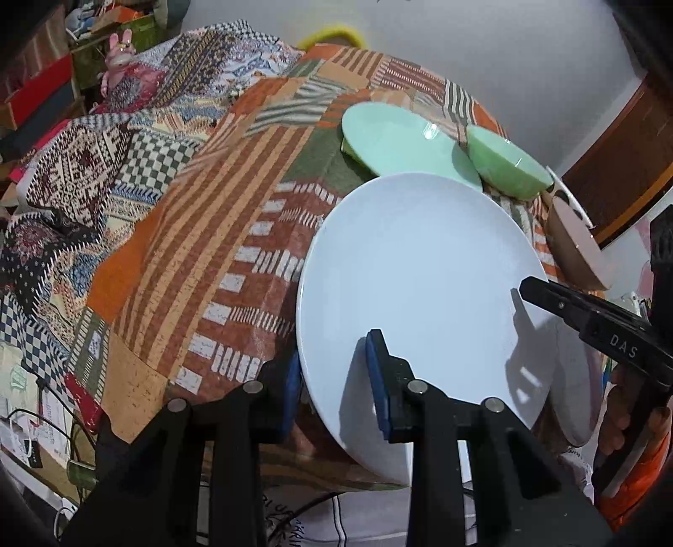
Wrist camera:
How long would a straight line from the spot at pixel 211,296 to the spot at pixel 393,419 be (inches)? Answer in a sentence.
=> They're about 5.6 inches apart.
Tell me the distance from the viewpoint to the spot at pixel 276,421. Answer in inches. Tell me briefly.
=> Depth: 2.6 inches.
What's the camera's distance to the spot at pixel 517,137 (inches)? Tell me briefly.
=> 56.8 inches or so.
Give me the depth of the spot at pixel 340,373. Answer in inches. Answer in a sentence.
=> It's 4.2 inches away.
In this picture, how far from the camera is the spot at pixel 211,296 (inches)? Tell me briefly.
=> Approximately 6.4 inches.
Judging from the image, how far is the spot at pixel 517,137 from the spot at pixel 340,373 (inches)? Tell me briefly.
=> roughly 87.7 inches
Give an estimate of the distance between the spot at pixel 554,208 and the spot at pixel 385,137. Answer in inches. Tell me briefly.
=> Approximately 9.3 inches.
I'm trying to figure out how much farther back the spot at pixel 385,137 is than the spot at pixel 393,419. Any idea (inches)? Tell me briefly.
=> Around 8.1 inches, I think.
